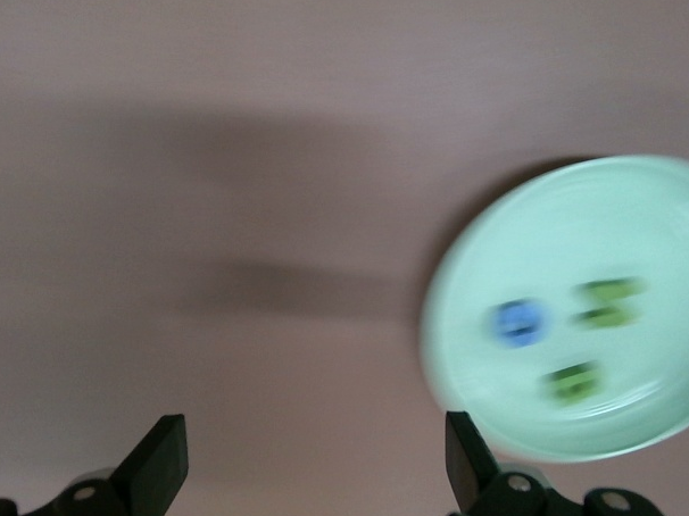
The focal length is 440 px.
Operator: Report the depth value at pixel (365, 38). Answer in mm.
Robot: About 237 mm
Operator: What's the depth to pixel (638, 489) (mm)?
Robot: About 328 mm
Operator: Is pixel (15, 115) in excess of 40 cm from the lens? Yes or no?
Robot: No
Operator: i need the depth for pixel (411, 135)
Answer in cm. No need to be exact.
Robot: About 25 cm
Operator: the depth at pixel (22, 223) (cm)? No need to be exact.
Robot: About 27 cm
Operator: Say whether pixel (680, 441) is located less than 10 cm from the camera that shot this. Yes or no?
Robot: No
